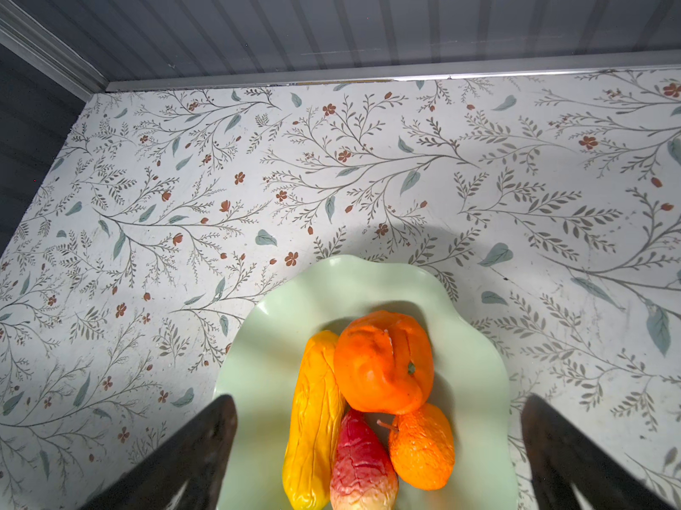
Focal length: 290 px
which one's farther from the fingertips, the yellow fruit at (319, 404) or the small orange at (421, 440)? The yellow fruit.
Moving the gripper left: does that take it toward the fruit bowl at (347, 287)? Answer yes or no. Yes.
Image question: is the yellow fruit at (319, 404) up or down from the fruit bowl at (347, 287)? Down.
